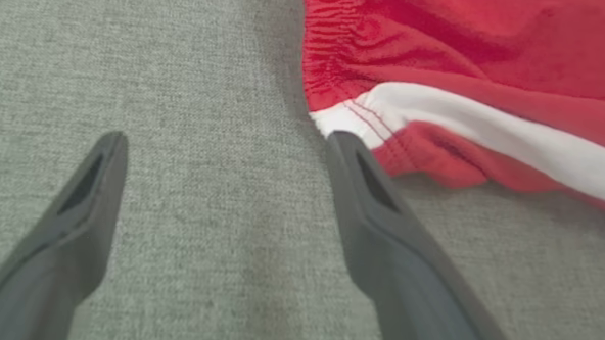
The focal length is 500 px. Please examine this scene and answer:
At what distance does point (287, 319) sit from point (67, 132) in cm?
8.2

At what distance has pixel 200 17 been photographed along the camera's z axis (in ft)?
0.591

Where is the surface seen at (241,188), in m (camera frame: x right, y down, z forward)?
(-0.018, 0.005, 0.146)

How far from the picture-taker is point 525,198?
7.07 inches

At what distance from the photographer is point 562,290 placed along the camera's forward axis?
6.49 inches

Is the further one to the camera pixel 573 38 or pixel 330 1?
pixel 573 38

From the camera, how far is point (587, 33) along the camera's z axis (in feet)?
0.579

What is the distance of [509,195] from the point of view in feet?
0.583

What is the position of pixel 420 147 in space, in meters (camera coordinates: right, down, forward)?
(0.034, -0.007, 0.152)

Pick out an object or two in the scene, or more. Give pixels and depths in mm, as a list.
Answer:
- garment [538,0]: 170 mm

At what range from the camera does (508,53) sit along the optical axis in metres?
0.171

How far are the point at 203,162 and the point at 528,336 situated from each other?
0.346ft

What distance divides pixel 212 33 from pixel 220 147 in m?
0.051

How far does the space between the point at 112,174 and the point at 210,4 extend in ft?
0.378

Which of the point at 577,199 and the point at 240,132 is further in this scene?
the point at 577,199

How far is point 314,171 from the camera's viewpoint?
6.20 inches

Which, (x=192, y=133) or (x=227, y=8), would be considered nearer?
(x=192, y=133)

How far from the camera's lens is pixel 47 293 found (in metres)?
0.068
